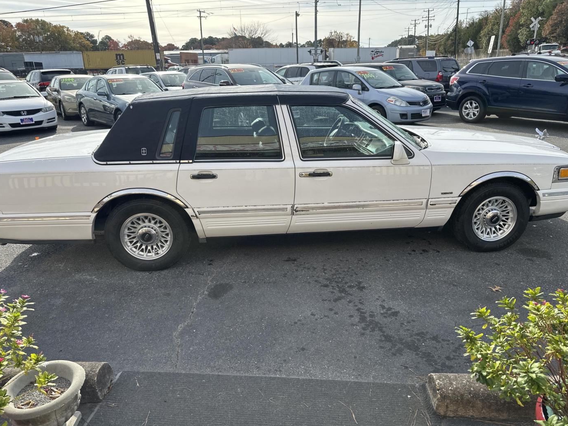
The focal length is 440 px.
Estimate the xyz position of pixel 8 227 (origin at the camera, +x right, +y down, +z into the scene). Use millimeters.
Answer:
(-2543, 138, 4062)

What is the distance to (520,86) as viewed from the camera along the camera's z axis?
444 inches

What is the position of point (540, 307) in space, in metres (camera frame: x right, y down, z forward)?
(1.22, 0.45, 2.10)

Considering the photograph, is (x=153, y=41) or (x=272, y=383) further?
(x=153, y=41)

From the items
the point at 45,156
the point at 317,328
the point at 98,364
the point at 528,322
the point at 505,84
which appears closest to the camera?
the point at 528,322

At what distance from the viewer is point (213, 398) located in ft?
8.88

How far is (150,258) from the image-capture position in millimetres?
4307

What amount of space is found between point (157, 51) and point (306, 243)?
1011 inches

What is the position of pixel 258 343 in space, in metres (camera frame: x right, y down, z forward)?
(-0.19, 0.96, 3.24)

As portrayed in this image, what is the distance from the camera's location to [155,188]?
4033 mm

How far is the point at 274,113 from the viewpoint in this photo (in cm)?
415

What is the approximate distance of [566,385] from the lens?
204 cm

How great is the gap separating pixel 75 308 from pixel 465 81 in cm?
1201

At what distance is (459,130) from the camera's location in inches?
211

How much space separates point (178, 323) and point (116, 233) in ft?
3.87

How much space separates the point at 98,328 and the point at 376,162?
9.25 feet

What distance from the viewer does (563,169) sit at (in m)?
4.44

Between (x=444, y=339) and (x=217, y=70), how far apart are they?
11719 millimetres

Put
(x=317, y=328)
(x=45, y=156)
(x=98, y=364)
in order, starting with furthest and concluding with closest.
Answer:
(x=45, y=156), (x=317, y=328), (x=98, y=364)

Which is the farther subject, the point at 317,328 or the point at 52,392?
the point at 317,328

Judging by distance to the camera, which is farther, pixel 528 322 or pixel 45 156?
pixel 45 156

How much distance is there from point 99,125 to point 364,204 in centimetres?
1242

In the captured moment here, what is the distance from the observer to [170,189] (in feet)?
13.2
